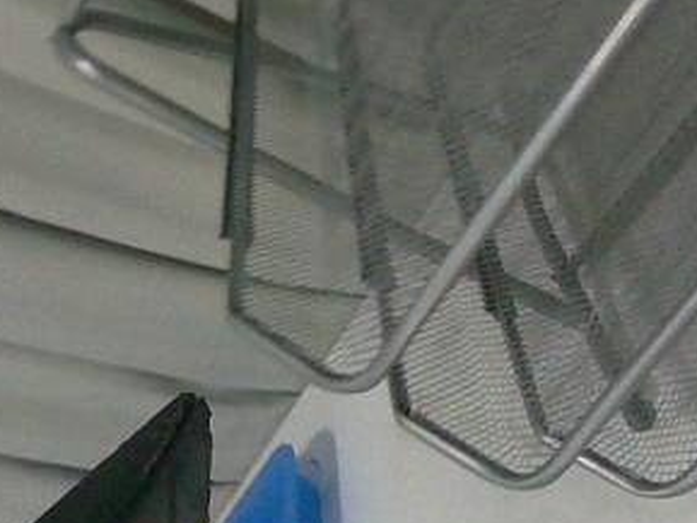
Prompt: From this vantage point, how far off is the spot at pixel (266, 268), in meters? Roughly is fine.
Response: About 0.34 meters

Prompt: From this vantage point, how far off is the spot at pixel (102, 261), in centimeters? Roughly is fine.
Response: About 65 centimeters

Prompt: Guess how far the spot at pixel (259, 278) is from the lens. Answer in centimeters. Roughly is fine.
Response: About 34 centimeters

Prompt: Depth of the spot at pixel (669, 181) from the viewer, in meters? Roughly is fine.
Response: About 0.43 meters

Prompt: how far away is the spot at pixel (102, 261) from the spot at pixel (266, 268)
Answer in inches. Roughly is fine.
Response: About 13 inches

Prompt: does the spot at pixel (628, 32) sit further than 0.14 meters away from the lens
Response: Yes

